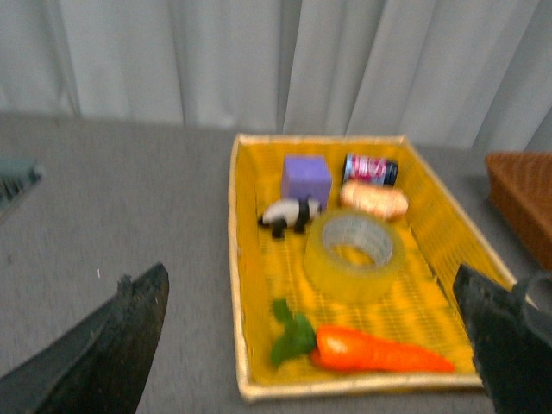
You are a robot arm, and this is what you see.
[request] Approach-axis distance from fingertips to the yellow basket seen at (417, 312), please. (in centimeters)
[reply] 20.6 cm.
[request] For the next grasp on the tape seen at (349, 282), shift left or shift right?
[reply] The tape seen at (349, 282)? right.
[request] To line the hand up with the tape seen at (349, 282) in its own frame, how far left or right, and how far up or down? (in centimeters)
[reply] You'd move 7.0 cm right and 18.6 cm down.
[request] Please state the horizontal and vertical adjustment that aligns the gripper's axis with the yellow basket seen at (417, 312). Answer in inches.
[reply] Go 6.1 in right and 9.1 in down.
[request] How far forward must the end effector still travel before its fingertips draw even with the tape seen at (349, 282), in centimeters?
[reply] Looks like 20.6 cm.
